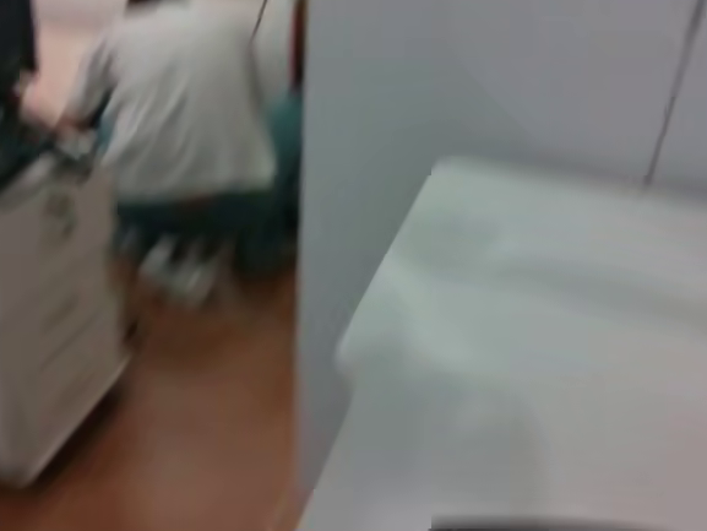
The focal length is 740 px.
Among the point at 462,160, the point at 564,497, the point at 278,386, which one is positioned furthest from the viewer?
the point at 278,386

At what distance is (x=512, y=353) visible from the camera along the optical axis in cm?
48.8

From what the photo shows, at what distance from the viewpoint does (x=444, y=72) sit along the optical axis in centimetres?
74.2

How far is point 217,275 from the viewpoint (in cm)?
185.3

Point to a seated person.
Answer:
(181, 101)

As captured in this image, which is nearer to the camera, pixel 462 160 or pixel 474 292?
pixel 474 292

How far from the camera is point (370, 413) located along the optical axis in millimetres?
421

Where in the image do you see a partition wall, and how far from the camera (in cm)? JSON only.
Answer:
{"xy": [378, 126], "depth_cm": 78.9}

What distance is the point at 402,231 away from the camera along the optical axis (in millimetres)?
627

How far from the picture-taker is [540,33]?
0.700 m

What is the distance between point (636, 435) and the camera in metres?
0.431

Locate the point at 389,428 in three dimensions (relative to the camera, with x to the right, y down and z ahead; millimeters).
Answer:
(20, 91, 412)

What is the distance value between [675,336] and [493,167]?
30.3cm

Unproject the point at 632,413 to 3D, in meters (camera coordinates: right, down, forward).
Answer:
(0.168, 0.089, 0.447)

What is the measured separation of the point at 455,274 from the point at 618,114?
27.3 cm

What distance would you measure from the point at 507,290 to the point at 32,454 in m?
1.042

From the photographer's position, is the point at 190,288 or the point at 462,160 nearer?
the point at 462,160

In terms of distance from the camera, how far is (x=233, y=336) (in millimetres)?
1735

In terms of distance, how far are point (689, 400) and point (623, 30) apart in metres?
0.369
